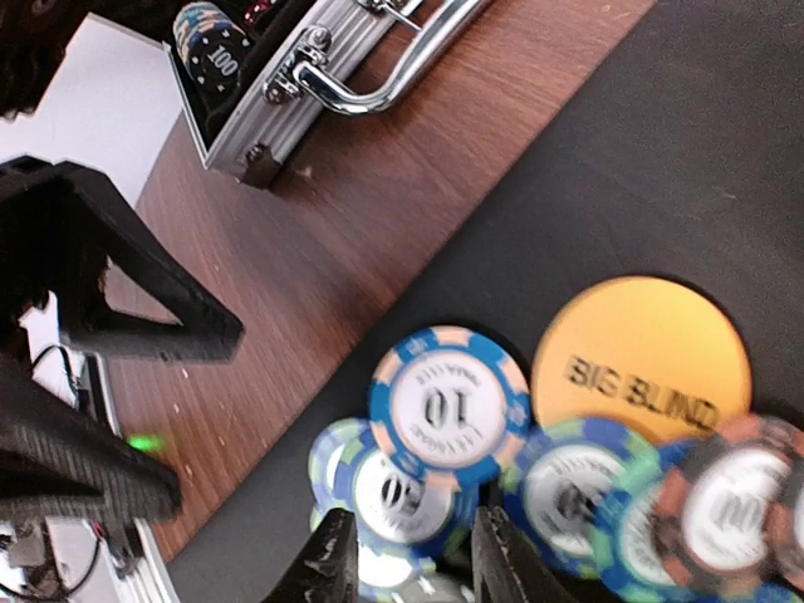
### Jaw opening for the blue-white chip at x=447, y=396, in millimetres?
approx. 41 millimetres

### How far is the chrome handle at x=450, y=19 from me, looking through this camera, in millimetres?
approx. 124 millimetres

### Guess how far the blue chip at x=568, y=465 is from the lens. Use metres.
approx. 0.084 metres

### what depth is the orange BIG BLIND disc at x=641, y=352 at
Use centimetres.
approx. 8.1 centimetres

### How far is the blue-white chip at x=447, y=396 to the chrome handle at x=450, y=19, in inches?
approx. 4.8 inches

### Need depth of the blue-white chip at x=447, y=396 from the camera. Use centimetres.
approx. 10.2 centimetres

